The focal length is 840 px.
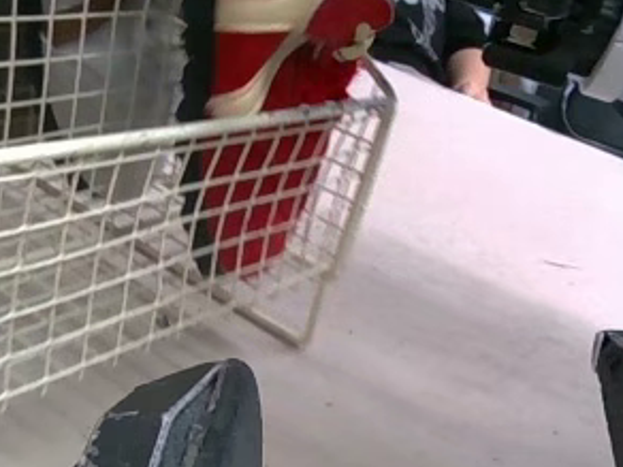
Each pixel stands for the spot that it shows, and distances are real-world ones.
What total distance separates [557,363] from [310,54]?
19.4 centimetres

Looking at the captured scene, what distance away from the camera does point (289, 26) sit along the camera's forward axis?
258 mm

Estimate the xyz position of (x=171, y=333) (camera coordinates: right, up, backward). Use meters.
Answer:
(-0.051, -0.037, -0.312)

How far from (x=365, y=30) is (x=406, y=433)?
0.14m

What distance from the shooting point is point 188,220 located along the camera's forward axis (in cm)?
30.8

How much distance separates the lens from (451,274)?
0.44m

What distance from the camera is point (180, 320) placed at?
31.5cm

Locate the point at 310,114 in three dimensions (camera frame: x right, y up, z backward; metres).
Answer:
(0.000, 0.039, -0.284)

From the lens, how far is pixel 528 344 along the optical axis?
390 millimetres

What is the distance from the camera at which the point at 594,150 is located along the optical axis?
71.6 centimetres

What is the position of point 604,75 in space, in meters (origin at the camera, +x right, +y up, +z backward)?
(0.087, 0.047, -0.254)

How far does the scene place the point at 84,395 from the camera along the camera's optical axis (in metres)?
0.27

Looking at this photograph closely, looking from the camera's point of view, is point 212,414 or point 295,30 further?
point 295,30

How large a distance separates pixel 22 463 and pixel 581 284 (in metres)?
0.33

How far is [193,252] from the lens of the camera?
310 millimetres

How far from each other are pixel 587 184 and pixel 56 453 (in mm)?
491

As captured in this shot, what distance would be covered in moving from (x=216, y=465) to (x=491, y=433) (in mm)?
264

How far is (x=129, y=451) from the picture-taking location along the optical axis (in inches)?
2.69

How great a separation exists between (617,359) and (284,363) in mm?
237
